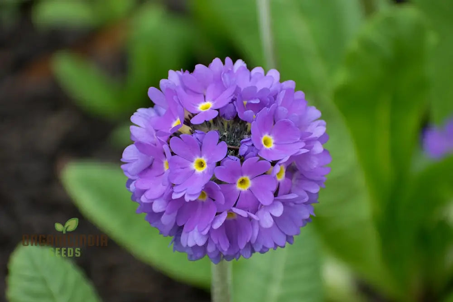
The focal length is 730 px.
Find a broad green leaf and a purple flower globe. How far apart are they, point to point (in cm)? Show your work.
Broad green leaf: pixel (387, 112), depth ≈ 33.7 cm
Purple flower globe: pixel (226, 160), depth ≈ 21.1 cm
Offset in the image plane ≈ 7.6 cm
Depth offset = 33.7 - 21.1 = 12.6 cm
Straight-line distance = √(offset in the image plane² + depth offset²) = √(7.6² + 12.6²) = 14.7 cm
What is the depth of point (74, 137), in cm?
49.5
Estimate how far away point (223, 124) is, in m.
0.23
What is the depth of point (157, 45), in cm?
47.6
